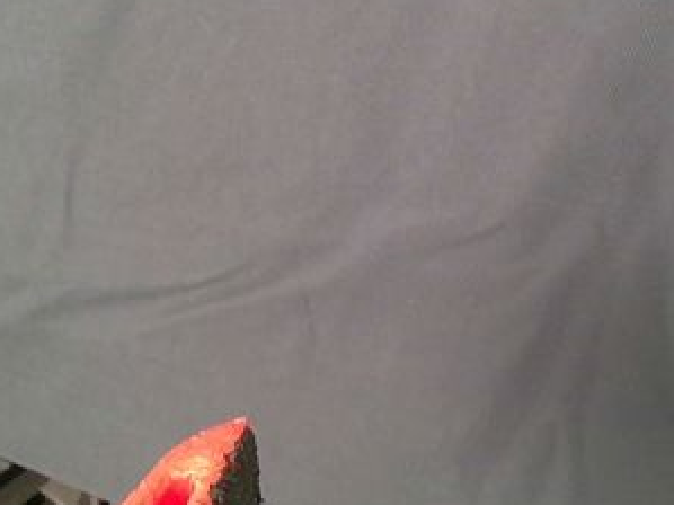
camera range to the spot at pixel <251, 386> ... 27.6 centimetres
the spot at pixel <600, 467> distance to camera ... 26.7 centimetres
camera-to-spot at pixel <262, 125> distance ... 24.9 centimetres
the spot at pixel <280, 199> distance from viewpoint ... 25.5 centimetres
